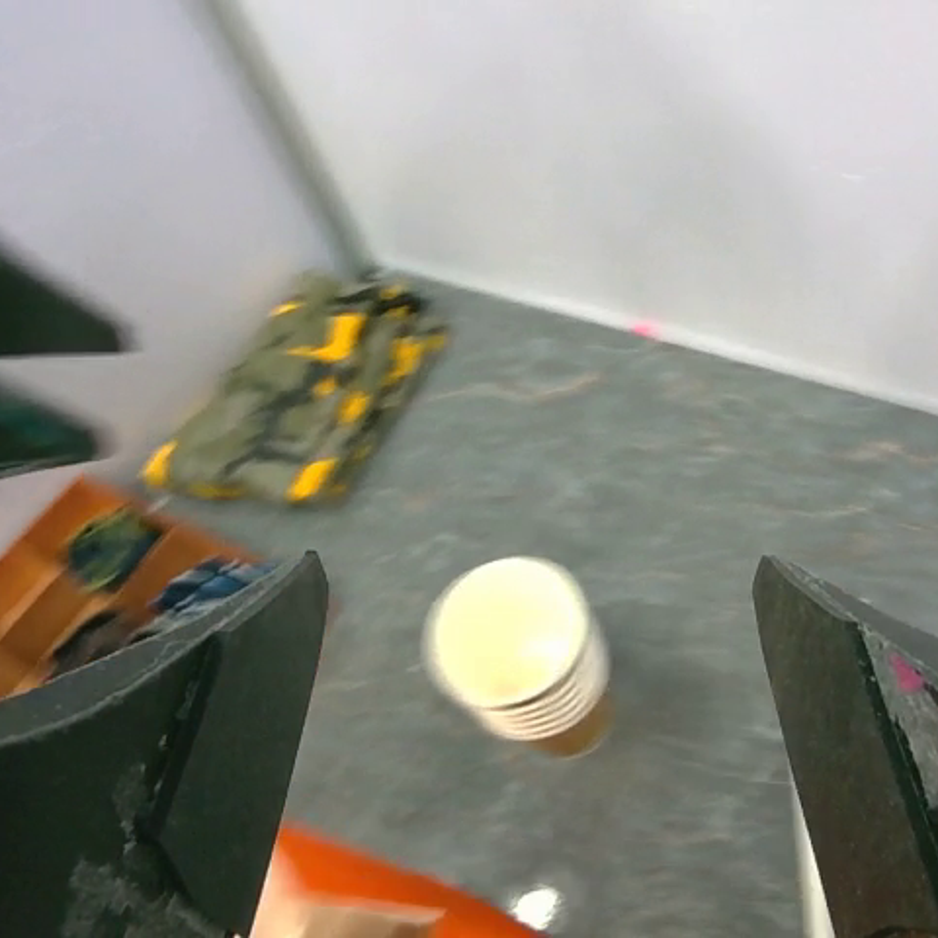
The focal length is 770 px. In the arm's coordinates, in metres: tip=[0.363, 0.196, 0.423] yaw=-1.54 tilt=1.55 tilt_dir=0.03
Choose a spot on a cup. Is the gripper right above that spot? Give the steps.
Cup: at (516, 649)
Going straight down, the gripper lands at: (707, 923)
Error right in the image ≈ -0.076 m
Error up in the image ≈ 0.113 m
Image right, in the arm's axes = (cos(yaw), sin(yaw)) = (cos(-1.54), sin(-1.54)) = (0.031, -1.000)
Image up, in the arm's axes = (-sin(yaw), cos(yaw)) = (1.000, 0.031)
Move = error right × image right + error up × image up = -0.076 × (0.031, -1.000) + 0.113 × (1.000, 0.031) = (0.111, 0.080) m
Goal = tip + move = (0.363, 0.196) + (0.111, 0.080) = (0.474, 0.276) m
Distance to move = √(0.111² + 0.080²) = 0.137 m
Lined up (within 0.02 m)? 0.137 ≥ 0.02, so no
